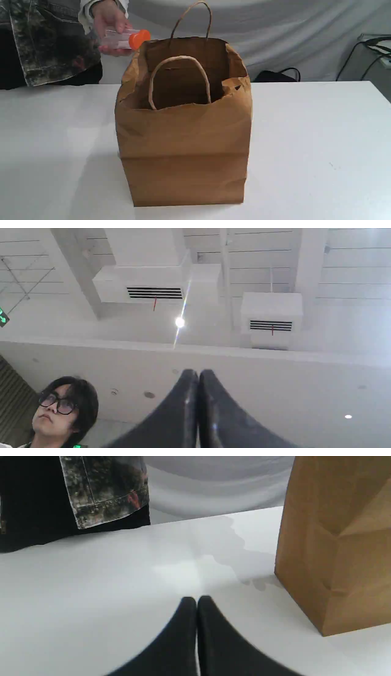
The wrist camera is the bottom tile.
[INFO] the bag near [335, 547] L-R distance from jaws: Right by 143 mm
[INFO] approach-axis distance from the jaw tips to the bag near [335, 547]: 155 mm
